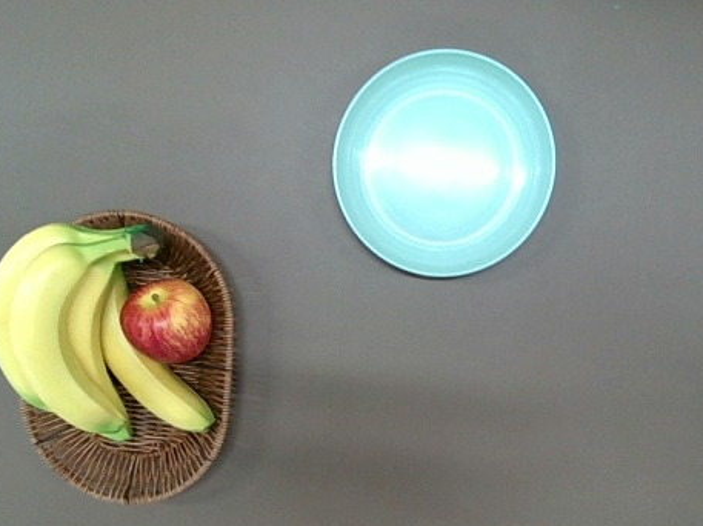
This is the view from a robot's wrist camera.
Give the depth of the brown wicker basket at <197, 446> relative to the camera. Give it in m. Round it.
Estimated at 0.58 metres.
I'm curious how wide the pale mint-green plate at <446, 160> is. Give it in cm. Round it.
I'd say 20 centimetres.
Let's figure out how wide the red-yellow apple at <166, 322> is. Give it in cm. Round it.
Probably around 7 centimetres.
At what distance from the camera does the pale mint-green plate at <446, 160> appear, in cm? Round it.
It's about 55 centimetres away.
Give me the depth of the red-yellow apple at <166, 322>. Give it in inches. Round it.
I'd say 20 inches.
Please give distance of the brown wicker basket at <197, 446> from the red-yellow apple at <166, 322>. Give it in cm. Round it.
About 14 centimetres, straight-line.
